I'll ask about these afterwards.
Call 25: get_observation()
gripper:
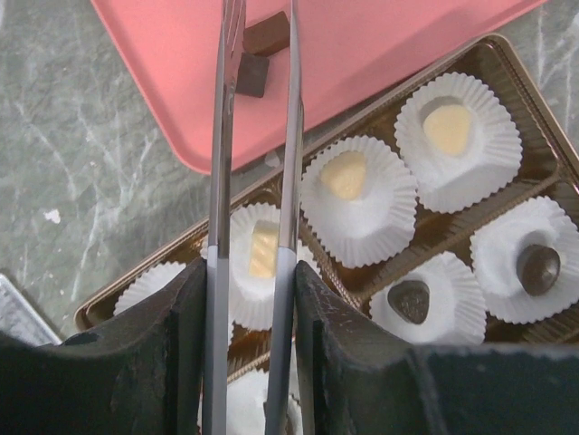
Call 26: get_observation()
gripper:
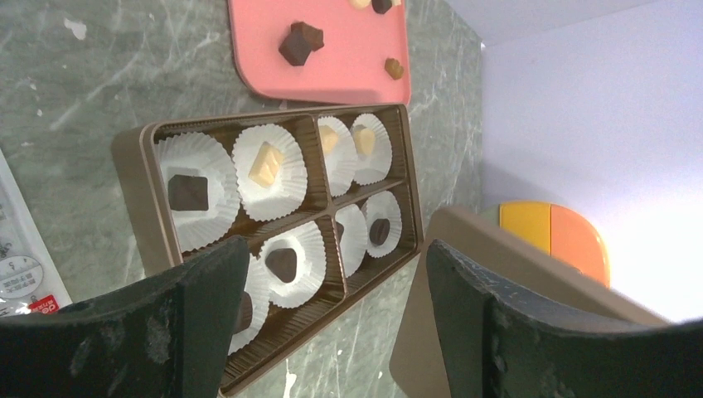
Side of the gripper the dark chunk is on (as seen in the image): left
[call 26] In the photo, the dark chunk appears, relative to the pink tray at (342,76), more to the left.
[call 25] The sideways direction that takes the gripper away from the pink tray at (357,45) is left.
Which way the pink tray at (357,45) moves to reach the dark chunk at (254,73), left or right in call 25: left.
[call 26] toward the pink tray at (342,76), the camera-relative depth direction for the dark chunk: farther
